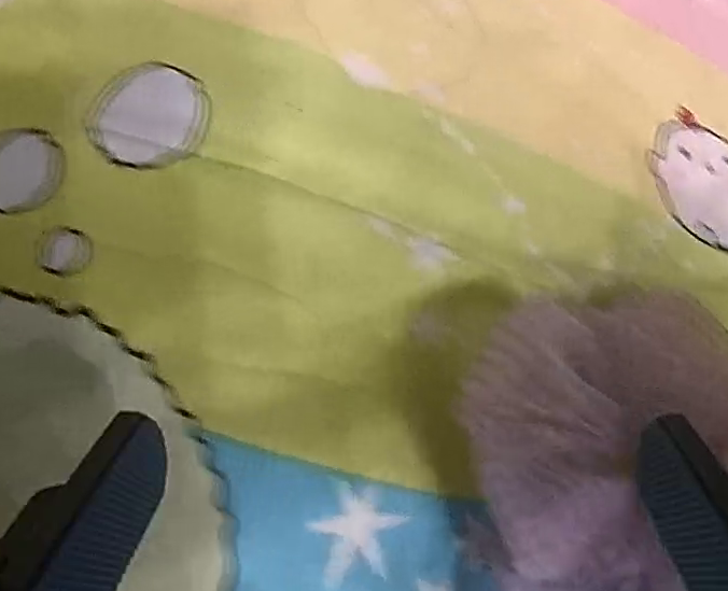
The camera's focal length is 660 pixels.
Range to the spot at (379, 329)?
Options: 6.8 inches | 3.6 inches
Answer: 6.8 inches
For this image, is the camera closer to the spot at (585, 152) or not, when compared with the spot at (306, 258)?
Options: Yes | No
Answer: No
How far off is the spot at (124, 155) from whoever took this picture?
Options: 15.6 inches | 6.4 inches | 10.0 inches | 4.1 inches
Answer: 6.4 inches
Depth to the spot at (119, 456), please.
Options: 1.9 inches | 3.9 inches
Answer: 3.9 inches
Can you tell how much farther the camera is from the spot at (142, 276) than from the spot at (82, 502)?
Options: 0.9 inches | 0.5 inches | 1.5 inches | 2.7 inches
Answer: 2.7 inches
